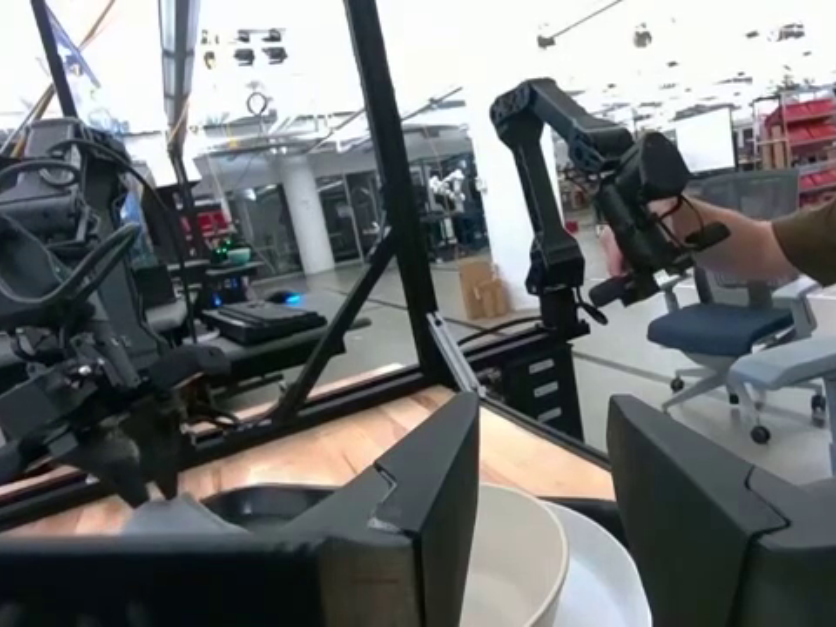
(1) Which way should the end effector shift to line up with the plate near (601, 601), left or right?
Solution: right
(2) Specify the displacement of the fingertips to the bowl near (497, 594), resolved along the gripper's left-right, up-down and forward-back axes. I need it in metres. Positive means right and up and forward.
Solution: -0.008, -0.233, 0.180
(3) From the hand camera, give the plate near (601, 601)'s vertical offset from the gripper centerline. I need it in metres. Use signs: + is up.
Solution: -0.228
